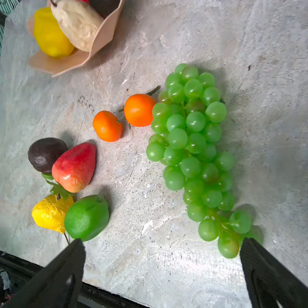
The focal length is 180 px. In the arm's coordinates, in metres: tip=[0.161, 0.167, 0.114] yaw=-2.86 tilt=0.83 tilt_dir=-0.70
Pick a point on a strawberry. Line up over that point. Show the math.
Strawberry: at (75, 167)
Going straight down, the gripper lands at: (206, 221)
Gap right in the image ≈ -0.185 m
Gap up in the image ≈ 0.054 m
Image right, in the arm's axes = (cos(yaw), sin(yaw)) = (cos(-2.86), sin(-2.86)) = (-0.961, -0.278)
Image up, in the arm's axes = (-sin(yaw), cos(yaw)) = (0.278, -0.961)
Move = gap right · image right + gap up · image up = -0.185 · (-0.961, -0.278) + 0.054 · (0.278, -0.961) = (0.193, 0.000) m
Goal = tip + move = (0.161, 0.167) + (0.193, 0.000) = (0.354, 0.167) m
Length of the move = √(0.193² + 0.000²) = 0.193 m
Lined up to begin with (within 0.02 m)? 0.193 ≥ 0.02, so no
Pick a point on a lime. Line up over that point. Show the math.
Lime: at (86, 217)
Going straight down, the gripper lands at: (206, 221)
Gap right in the image ≈ -0.153 m
Gap up in the image ≈ -0.007 m, ignoring height (the point only appears above the landing spot because of the viewpoint)
Image right, in the arm's axes = (cos(yaw), sin(yaw)) = (cos(-2.86), sin(-2.86)) = (-0.961, -0.278)
Image up, in the arm's axes = (-sin(yaw), cos(yaw)) = (0.278, -0.961)
Move = gap right · image right + gap up · image up = -0.153 · (-0.961, -0.278) + (-0.007) · (0.278, -0.961) = (0.145, 0.049) m
Goal = tip + move = (0.161, 0.167) + (0.145, 0.049) = (0.306, 0.216) m
Length of the move = √(0.145² + 0.049²) = 0.153 m
Lined up to begin with (within 0.02 m)? 0.153 ≥ 0.02, so no
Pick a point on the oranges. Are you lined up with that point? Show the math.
Oranges: at (138, 110)
Going straight down, the gripper lands at: (206, 221)
Gap right in the image ≈ -0.074 m
Gap up in the image ≈ 0.112 m
Image right, in the arm's axes = (cos(yaw), sin(yaw)) = (cos(-2.86), sin(-2.86)) = (-0.961, -0.278)
Image up, in the arm's axes = (-sin(yaw), cos(yaw)) = (0.278, -0.961)
Move = gap right · image right + gap up · image up = -0.074 · (-0.961, -0.278) + 0.112 · (0.278, -0.961) = (0.102, -0.087) m
Goal = tip + move = (0.161, 0.167) + (0.102, -0.087) = (0.263, 0.080) m
Length of the move = √(0.102² + (-0.087)²) = 0.134 m
Lined up (within 0.02 m)? 0.134 ≥ 0.02, so no
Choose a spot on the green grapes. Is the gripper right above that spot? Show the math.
Green grapes: at (192, 144)
Going straight down, the gripper lands at: (206, 221)
Gap right in the image ≈ -0.003 m
Gap up in the image ≈ 0.064 m
Image right, in the arm's axes = (cos(yaw), sin(yaw)) = (cos(-2.86), sin(-2.86)) = (-0.961, -0.278)
Image up, in the arm's axes = (-sin(yaw), cos(yaw)) = (0.278, -0.961)
Move = gap right · image right + gap up · image up = -0.003 · (-0.961, -0.278) + 0.064 · (0.278, -0.961) = (0.021, -0.061) m
Goal = tip + move = (0.161, 0.167) + (0.021, -0.061) = (0.182, 0.106) m
Length of the move = √(0.021² + (-0.061)²) = 0.065 m
Lined up (within 0.02 m)? 0.065 ≥ 0.02, so no
